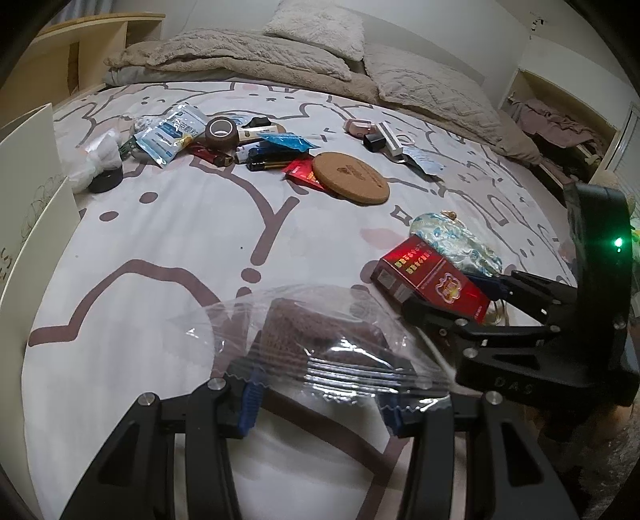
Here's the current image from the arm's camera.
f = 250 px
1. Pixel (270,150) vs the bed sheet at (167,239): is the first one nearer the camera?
No.
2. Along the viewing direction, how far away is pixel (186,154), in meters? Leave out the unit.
0.251
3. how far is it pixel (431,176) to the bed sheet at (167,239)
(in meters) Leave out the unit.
0.392
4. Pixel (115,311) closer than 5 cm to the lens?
No.
